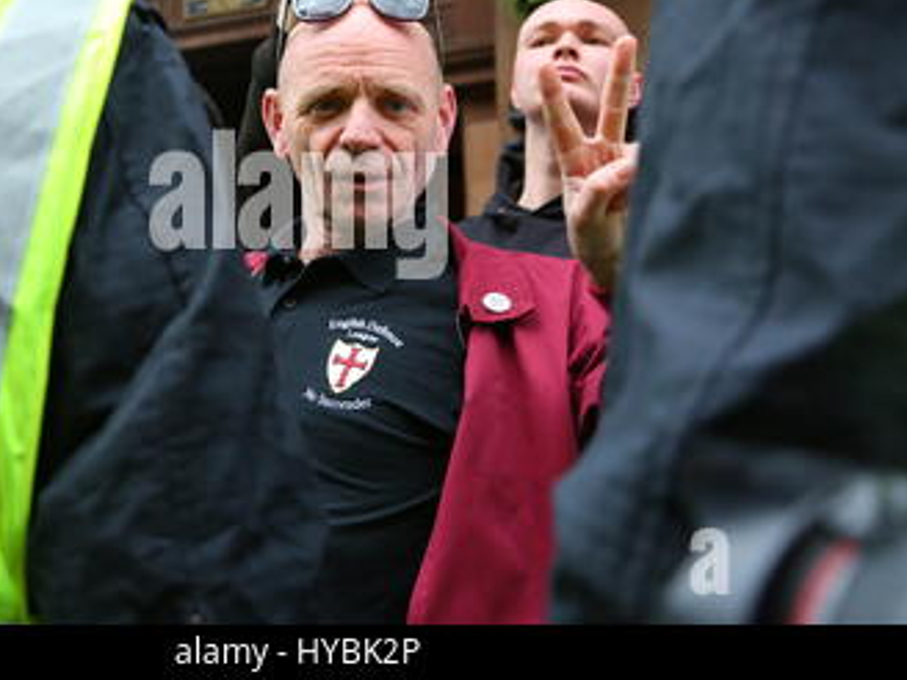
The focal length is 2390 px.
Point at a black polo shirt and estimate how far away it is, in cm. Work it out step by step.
Location: (369, 413)
Edges: (358, 252), (385, 620)
Size in pixels = √((385 − 358)² + (620 − 252)²) = 369 px
True size ≈ 33.5 cm
Depth = focal length × true size ÷ size in pixels = 2390 × 33.5 ÷ 369 = 217.0 cm
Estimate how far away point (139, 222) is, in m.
1.674
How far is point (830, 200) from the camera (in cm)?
133.3
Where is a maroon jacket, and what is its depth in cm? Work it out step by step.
Location: (510, 432)
Edges: (479, 623), (540, 258)
Size in pixels = √((540 − 479)² + (623 − 258)²) = 370 px
True size ≈ 32.6 cm
Depth = focal length × true size ÷ size in pixels = 2390 × 32.6 ÷ 370 = 210.6 cm
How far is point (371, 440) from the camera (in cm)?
215.4
